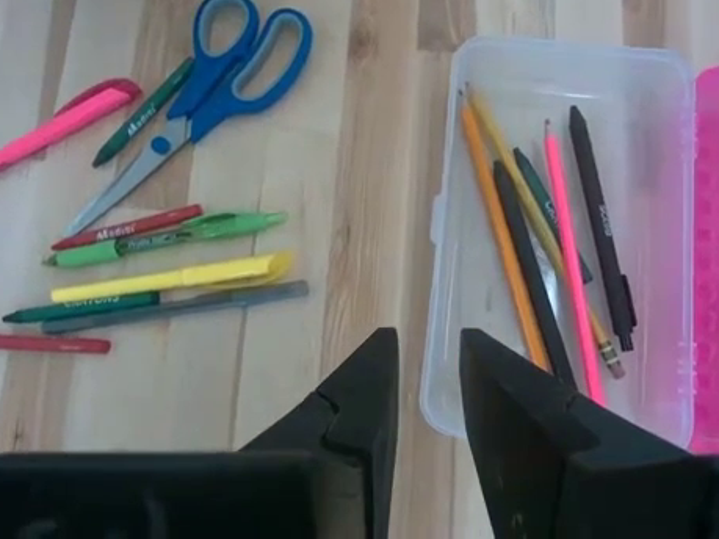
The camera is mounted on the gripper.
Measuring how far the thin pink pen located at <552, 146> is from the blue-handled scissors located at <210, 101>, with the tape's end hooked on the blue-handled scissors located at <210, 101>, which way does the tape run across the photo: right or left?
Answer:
right
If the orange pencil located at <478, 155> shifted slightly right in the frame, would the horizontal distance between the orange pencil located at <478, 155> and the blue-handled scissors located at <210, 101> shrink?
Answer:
no
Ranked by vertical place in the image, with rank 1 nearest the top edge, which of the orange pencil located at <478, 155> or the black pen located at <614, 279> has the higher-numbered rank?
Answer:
the black pen
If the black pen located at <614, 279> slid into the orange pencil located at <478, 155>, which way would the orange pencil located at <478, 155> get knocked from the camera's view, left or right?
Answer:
left
